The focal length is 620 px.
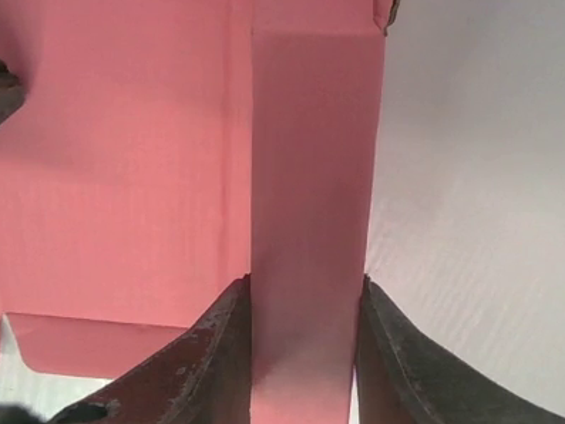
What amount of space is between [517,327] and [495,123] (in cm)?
7.7

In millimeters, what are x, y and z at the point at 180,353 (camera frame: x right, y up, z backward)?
(-16, -22, -96)

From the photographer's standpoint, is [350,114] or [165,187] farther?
[165,187]

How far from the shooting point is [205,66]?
189mm

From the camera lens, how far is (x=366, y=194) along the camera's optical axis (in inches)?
4.88

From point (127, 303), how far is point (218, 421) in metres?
0.15

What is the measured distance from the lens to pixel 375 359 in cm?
10.0

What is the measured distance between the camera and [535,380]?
225 millimetres

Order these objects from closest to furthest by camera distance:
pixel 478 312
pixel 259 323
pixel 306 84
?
pixel 306 84 → pixel 259 323 → pixel 478 312

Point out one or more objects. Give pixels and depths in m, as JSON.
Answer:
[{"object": "narrow pink side strip", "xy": [312, 161], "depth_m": 0.120}]

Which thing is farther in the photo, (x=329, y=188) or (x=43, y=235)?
(x=43, y=235)

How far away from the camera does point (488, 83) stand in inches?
7.22

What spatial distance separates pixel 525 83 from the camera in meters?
0.18

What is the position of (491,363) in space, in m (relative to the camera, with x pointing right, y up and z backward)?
(0.078, -0.056, -0.223)

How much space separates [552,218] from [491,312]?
4.0cm

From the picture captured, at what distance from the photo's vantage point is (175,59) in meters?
0.19

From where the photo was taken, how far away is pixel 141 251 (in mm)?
216

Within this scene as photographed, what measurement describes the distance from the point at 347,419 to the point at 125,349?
0.12 m
